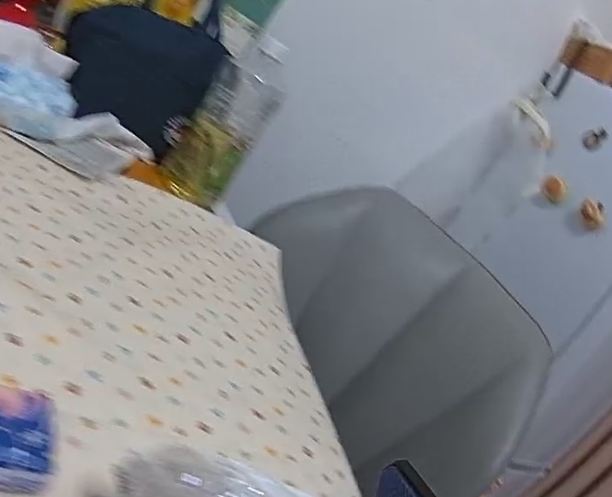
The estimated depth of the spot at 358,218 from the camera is 77.9 cm.
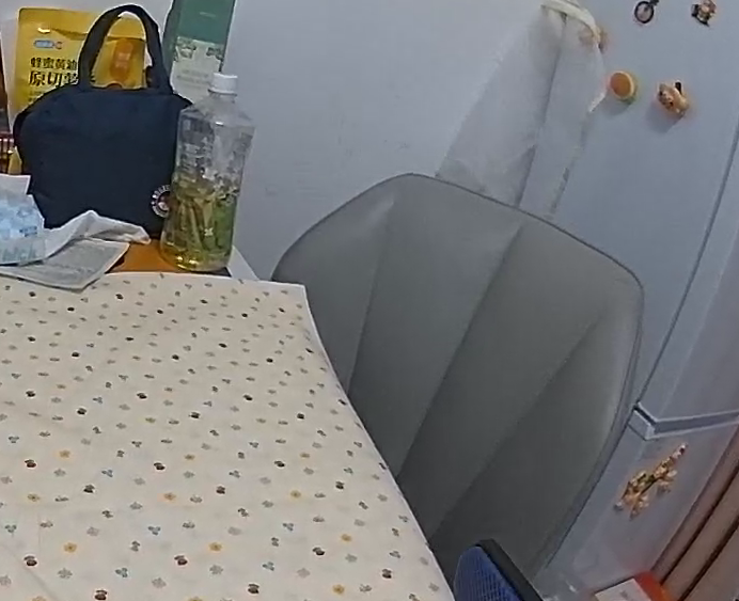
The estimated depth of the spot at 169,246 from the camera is 76.6 cm.
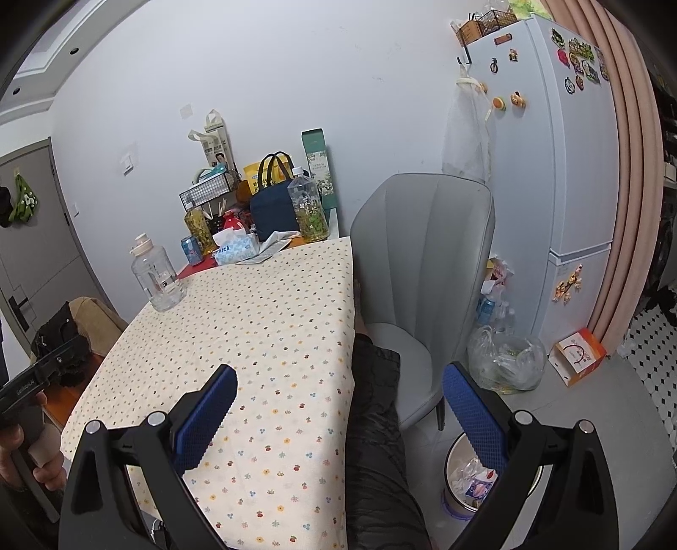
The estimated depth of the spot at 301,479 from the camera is 22.7 cm.
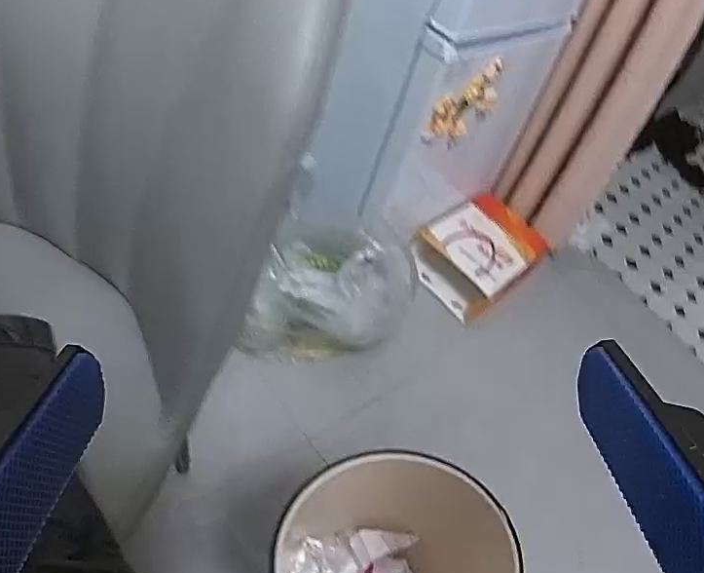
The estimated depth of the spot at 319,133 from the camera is 114.6 cm.
